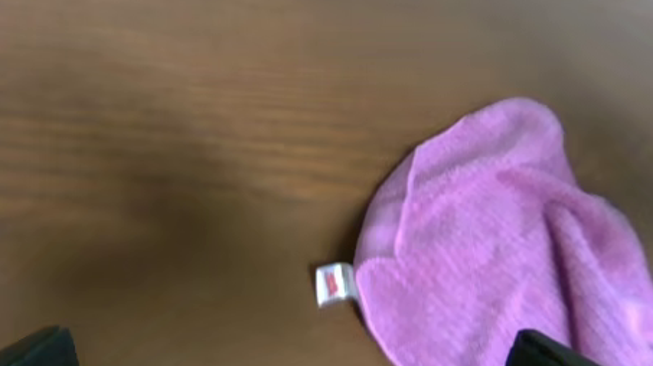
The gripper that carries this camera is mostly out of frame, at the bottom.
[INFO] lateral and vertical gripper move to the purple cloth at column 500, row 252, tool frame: 16.1 centimeters to the right and 12.8 centimeters down.
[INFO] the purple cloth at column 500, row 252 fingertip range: 30.4 centimeters.
